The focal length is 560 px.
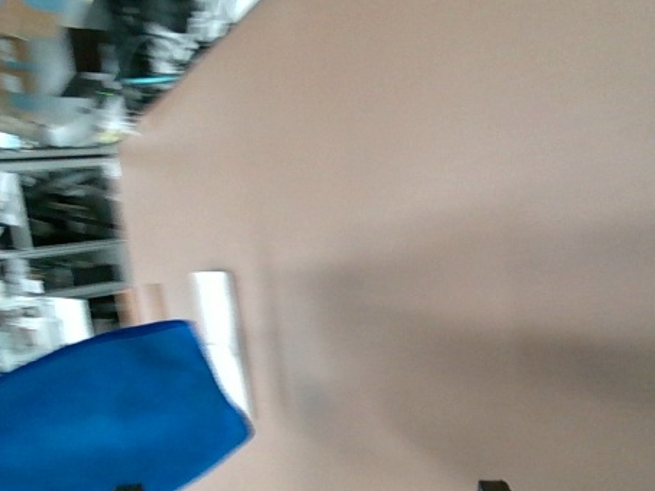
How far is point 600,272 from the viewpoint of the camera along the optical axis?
32.3 cm

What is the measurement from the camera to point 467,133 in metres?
0.401

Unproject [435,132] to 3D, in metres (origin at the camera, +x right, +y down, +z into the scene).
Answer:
(0.082, -0.085, 0.428)

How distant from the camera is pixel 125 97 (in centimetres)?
105.4

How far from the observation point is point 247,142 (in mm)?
703

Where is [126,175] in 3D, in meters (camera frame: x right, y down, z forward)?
(-0.437, -0.151, 1.250)

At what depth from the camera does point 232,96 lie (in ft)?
2.374

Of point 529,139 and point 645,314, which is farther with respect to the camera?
point 529,139

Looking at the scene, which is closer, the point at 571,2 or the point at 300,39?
the point at 571,2

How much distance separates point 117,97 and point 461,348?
88.2cm

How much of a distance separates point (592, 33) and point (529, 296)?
163mm

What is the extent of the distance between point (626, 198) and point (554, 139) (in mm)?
60

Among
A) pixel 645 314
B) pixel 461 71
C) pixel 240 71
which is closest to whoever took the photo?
pixel 645 314

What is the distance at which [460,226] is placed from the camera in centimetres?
41.7

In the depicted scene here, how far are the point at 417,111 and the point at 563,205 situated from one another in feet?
0.490

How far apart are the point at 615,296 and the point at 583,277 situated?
2.3cm

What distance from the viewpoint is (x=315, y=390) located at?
2.102ft

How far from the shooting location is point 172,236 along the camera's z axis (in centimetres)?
102.1

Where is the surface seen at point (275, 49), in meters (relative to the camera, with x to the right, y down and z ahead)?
(-0.055, -0.209, 0.618)

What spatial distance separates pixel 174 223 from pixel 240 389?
336 millimetres

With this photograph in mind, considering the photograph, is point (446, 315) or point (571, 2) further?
point (446, 315)

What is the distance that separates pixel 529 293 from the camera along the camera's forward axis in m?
0.369

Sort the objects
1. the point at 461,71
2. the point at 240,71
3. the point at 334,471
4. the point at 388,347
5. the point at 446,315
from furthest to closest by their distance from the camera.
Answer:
the point at 240,71 → the point at 334,471 → the point at 388,347 → the point at 446,315 → the point at 461,71
